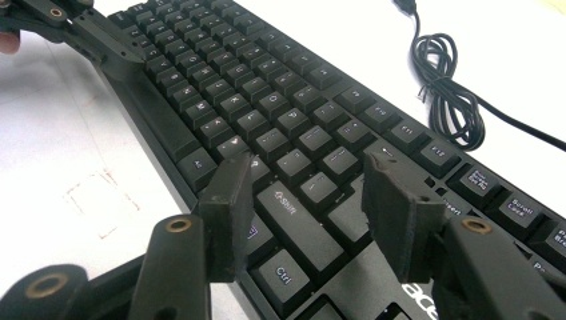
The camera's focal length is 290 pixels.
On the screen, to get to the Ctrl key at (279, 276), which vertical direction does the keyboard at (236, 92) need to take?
down

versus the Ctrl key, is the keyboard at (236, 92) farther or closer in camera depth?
farther

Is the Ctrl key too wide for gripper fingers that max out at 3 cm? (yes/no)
No.

